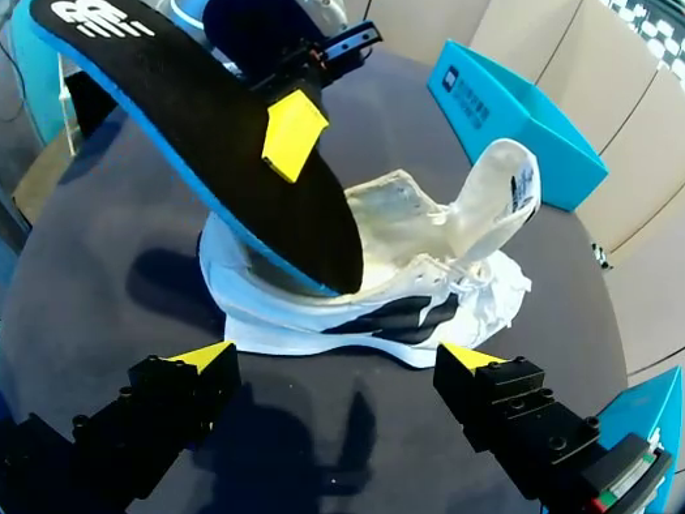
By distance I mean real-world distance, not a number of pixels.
Going straight from point (358, 26) to point (258, 359) covers 247 mm.
Comparing point (157, 245) with point (328, 407), the object at greater depth is point (157, 245).
In camera coordinates, point (465, 98) has a depth of 420 mm.
Point (359, 112) has a depth from the camera of 410 mm.
In this image, the depth of point (429, 342) is roughly 201 mm.
The actual distance between point (429, 342) and point (328, 407) is close to 95 mm.
Between point (358, 26) and point (258, 359), the nearer to the camera turns out to be point (358, 26).
